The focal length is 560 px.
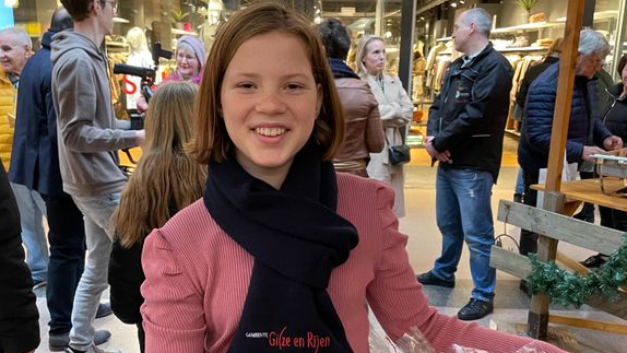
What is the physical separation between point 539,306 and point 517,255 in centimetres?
30

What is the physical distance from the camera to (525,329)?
3104mm

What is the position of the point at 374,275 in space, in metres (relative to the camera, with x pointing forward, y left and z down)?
(1.03, -0.11, 0.18)

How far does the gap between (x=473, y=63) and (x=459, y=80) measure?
127mm

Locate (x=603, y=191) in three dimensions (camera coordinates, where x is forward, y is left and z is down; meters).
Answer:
(2.83, -1.45, 0.08)

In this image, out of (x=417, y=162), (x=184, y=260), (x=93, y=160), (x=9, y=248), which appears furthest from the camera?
(x=417, y=162)

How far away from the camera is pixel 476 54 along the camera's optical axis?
3.33 metres

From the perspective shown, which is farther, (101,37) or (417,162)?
(417,162)

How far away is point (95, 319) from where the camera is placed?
322cm

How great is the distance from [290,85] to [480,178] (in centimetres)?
268

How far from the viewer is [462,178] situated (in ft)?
11.2

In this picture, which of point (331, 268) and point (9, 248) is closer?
point (331, 268)

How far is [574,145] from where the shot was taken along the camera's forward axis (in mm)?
3584

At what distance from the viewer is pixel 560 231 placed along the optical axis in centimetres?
274

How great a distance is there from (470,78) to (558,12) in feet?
17.2

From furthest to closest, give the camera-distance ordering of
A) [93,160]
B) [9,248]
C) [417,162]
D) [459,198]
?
[417,162], [459,198], [93,160], [9,248]

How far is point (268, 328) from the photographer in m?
0.87

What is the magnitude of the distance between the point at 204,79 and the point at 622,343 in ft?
9.98

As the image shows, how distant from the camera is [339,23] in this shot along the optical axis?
3.05 m

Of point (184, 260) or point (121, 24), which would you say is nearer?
point (184, 260)

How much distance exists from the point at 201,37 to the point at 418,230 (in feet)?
11.2

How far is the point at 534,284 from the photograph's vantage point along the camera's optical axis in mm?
2805

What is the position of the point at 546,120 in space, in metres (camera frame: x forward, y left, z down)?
(3.57, -1.47, -0.35)
